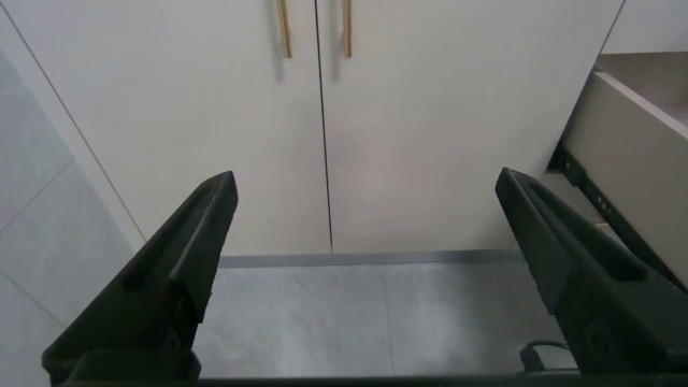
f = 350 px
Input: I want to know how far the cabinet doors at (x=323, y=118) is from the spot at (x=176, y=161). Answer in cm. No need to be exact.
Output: approx. 26 centimeters
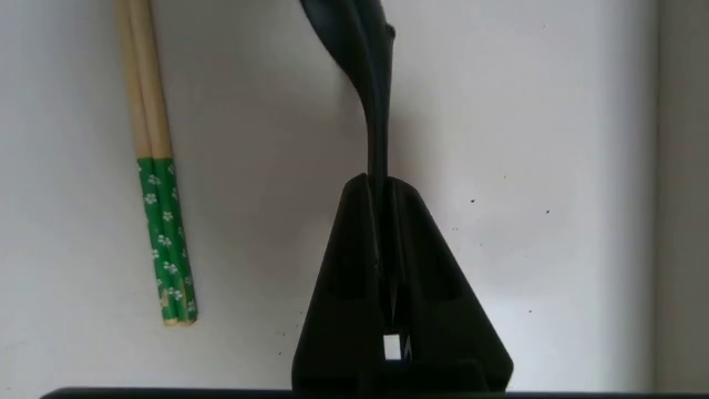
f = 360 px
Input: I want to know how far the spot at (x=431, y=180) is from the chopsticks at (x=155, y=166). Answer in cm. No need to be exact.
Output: approx. 13 centimeters
